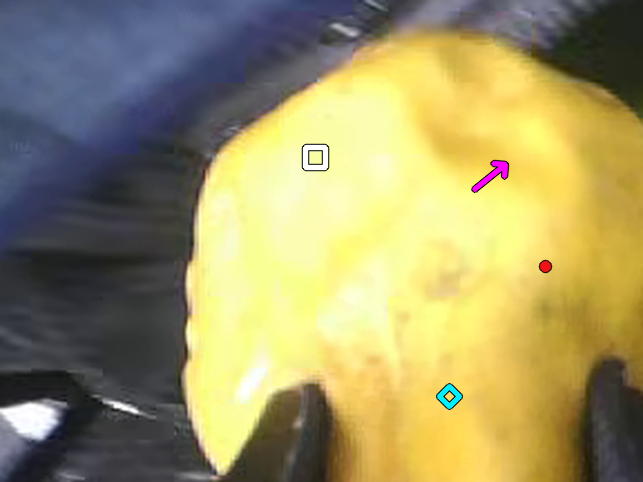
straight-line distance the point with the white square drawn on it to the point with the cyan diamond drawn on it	3 centimeters
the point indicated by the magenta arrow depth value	11 centimeters
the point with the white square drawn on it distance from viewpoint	12 centimeters
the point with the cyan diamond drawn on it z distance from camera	10 centimeters
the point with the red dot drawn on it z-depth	11 centimeters
